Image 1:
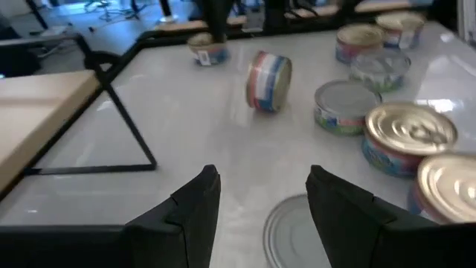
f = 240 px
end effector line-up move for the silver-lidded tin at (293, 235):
Right: 4.2 centimeters, down: 11.9 centimeters.
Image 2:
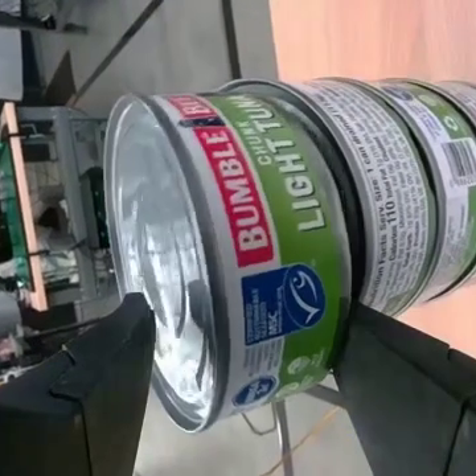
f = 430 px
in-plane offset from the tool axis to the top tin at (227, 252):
Left: 0.5 centimeters, up: 2.5 centimeters.
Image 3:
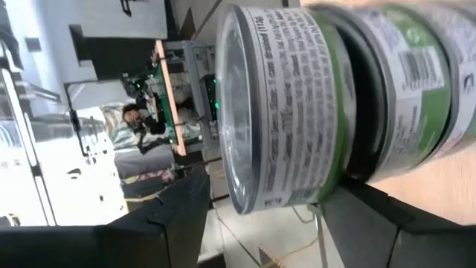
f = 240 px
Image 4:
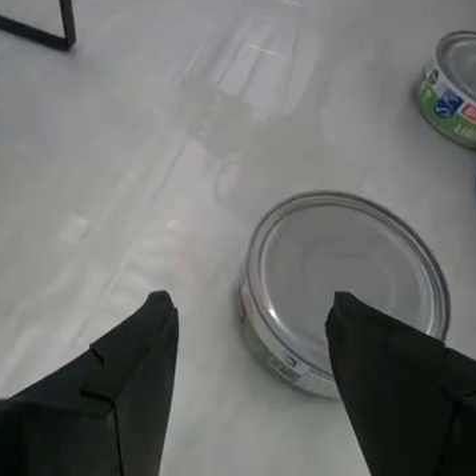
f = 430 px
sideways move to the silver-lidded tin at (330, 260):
Right: 4.0 centimeters.
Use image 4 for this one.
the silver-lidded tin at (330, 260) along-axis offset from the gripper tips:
7.2 centimeters.
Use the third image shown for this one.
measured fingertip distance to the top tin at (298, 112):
4.8 centimeters.
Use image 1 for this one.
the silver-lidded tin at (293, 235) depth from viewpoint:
24.0 centimeters.
